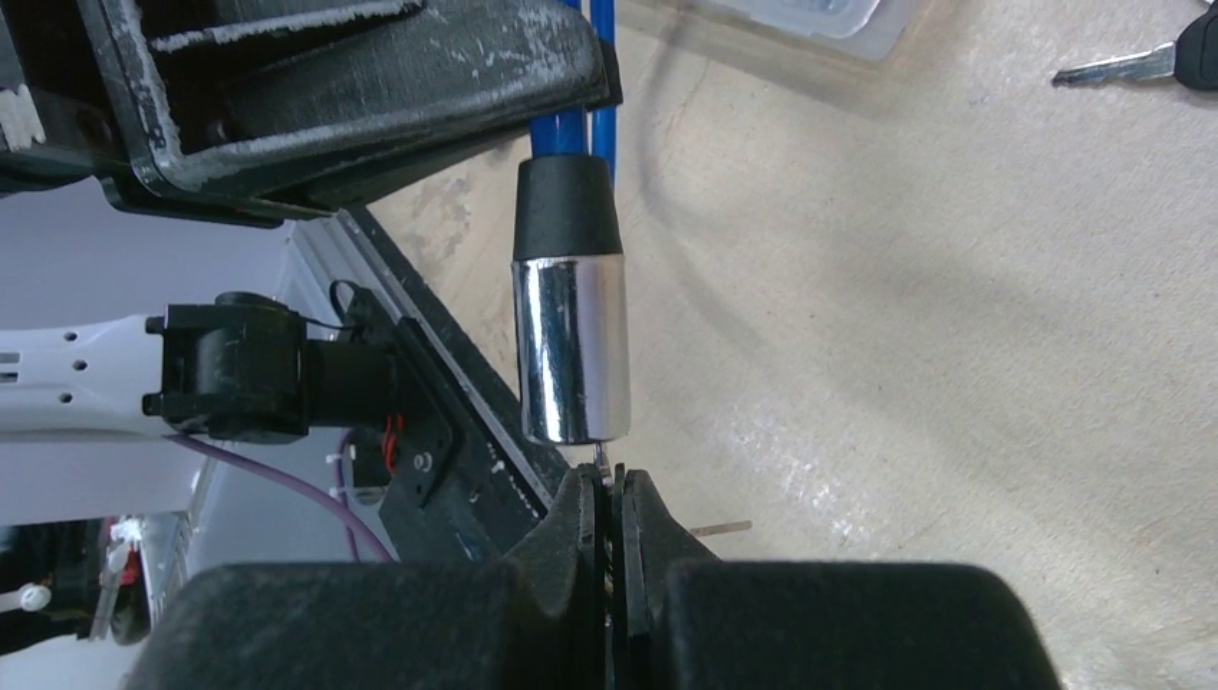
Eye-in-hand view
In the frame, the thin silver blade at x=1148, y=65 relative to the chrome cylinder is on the right.
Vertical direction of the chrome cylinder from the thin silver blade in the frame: down
